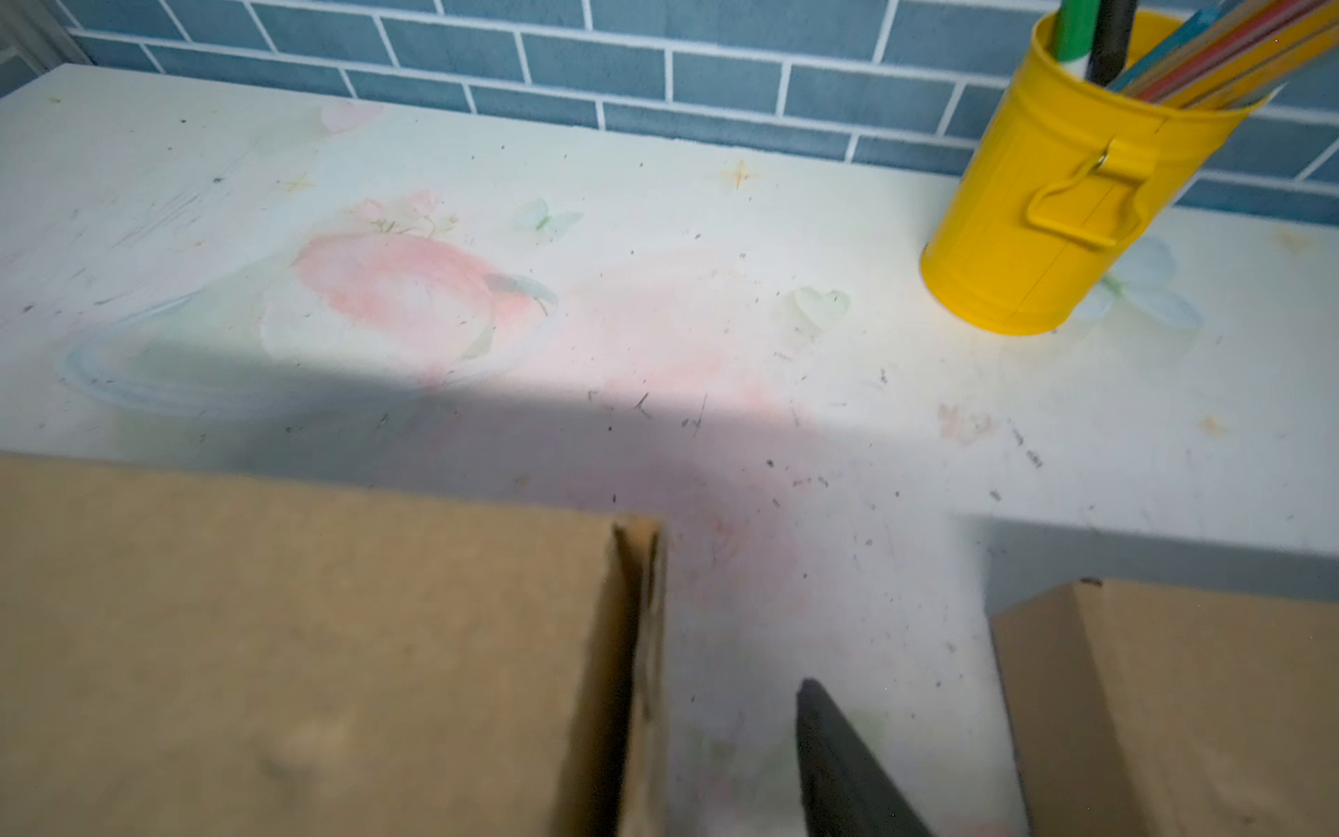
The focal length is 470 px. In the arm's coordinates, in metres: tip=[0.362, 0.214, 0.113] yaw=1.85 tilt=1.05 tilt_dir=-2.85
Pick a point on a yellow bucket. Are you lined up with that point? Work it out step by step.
Yellow bucket: pixel (1085, 158)
Spot straight below the gripper: (684, 737)
Offset right in the image ≈ 0.179 m
Offset up in the image ≈ 0.195 m
Image right, in the arm's axes = (cos(yaw), sin(yaw)) = (cos(1.85), sin(1.85)) = (-0.276, 0.961)
Image up, in the arm's axes = (-sin(yaw), cos(yaw)) = (-0.961, -0.276)
Move = offset right × image right + offset up × image up = 0.179 × (-0.276, 0.961) + 0.195 × (-0.961, -0.276) = (-0.237, 0.118) m
Target = tip + move = (0.362, 0.214) + (-0.237, 0.118) = (0.125, 0.332) m
Length of the move = √((-0.237)² + 0.118²) = 0.265 m
Lined up (within 0.02 m)? 0.265 ≥ 0.02, so no
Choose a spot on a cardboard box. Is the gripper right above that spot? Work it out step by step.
Cardboard box: pixel (1169, 690)
Spot straight below the gripper: (684, 737)
Offset right in the image ≈ 0.144 m
Offset up in the image ≈ 0.006 m
Image right, in the arm's axes = (cos(yaw), sin(yaw)) = (cos(1.85), sin(1.85)) = (-0.276, 0.961)
Image up, in the arm's axes = (-sin(yaw), cos(yaw)) = (-0.961, -0.276)
Move = offset right × image right + offset up × image up = 0.144 × (-0.276, 0.961) + 0.006 × (-0.961, -0.276) = (-0.046, 0.137) m
Target = tip + move = (0.362, 0.214) + (-0.046, 0.137) = (0.316, 0.351) m
Length of the move = √((-0.046)² + 0.137²) = 0.145 m
Lined up (within 0.02 m)? 0.145 ≥ 0.02, so no
